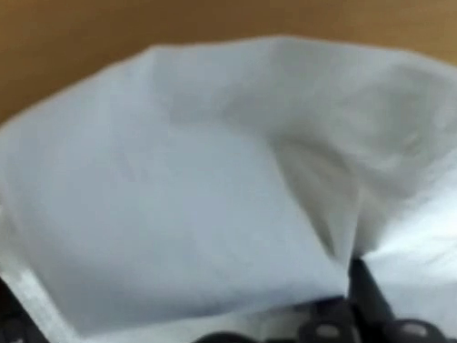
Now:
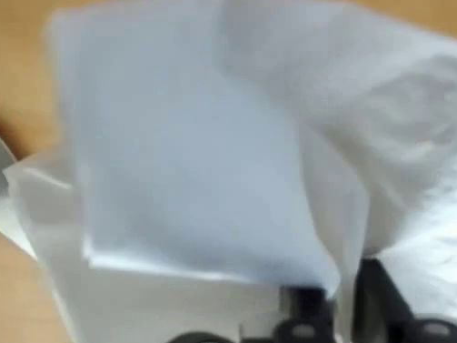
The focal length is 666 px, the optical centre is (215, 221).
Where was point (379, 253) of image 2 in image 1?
moved
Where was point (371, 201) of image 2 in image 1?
moved
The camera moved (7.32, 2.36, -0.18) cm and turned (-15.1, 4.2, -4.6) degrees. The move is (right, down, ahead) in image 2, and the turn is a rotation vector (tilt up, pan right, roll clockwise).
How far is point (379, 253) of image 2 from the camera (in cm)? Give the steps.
In image 1: it moved, so can't triangulate
Depth by eye ~ 16.2 cm
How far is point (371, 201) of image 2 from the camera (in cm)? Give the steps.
In image 1: it moved, so can't triangulate
Depth by eye ~ 15.6 cm
